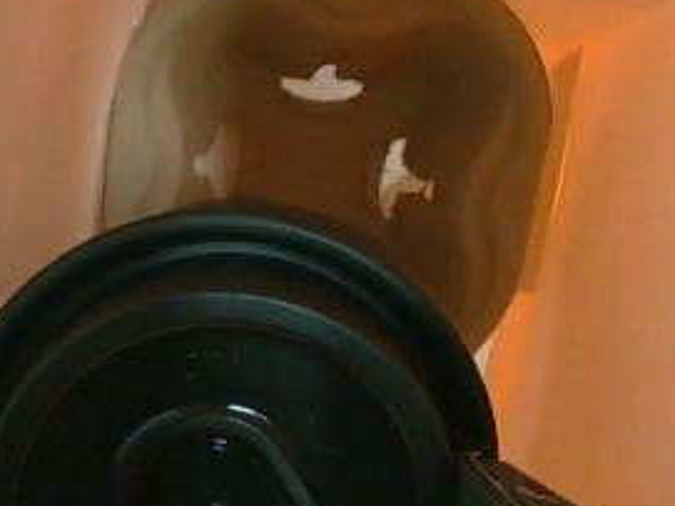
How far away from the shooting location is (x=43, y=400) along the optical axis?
5.19 inches

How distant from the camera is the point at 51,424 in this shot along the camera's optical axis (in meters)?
0.133

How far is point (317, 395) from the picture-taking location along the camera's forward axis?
0.138m

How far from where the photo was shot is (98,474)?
13.5 cm

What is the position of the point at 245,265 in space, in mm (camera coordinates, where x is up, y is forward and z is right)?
(-2, 141, -13)

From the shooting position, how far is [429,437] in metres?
0.138

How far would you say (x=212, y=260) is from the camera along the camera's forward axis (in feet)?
0.462

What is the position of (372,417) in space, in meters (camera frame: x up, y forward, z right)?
(-0.023, 0.138, 0.005)

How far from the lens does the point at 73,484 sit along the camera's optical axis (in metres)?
0.135

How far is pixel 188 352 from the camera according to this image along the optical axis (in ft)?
0.444

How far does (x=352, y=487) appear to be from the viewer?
139 mm
